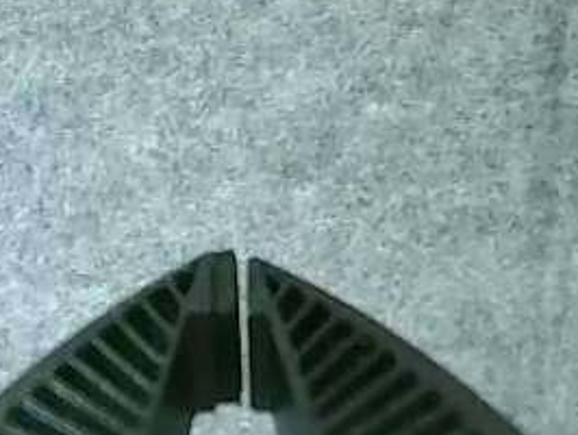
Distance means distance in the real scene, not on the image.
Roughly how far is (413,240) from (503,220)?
0.86 inches

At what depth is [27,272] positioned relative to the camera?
281 millimetres

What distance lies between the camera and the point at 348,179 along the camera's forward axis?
246 mm

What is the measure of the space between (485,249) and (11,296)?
0.135m

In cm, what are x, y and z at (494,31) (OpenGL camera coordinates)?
(5.0, 4.5, -23.4)

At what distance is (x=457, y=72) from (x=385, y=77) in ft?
0.060

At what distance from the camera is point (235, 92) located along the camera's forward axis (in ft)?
0.850

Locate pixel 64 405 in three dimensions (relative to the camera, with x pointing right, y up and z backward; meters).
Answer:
(-0.023, -0.019, -0.102)

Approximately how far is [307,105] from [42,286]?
9.2cm

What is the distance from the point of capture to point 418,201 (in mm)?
240

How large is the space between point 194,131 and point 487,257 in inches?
3.33

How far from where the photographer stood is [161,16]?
26.8 cm

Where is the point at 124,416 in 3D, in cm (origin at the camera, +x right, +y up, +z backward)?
(-1.6, -2.0, -10.2)

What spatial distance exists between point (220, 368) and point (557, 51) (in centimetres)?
14.0

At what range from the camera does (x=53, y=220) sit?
278 millimetres

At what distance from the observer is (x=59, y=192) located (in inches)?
10.94

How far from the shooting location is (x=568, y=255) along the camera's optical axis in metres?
0.227

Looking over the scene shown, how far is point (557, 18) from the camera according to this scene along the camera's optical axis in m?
0.229
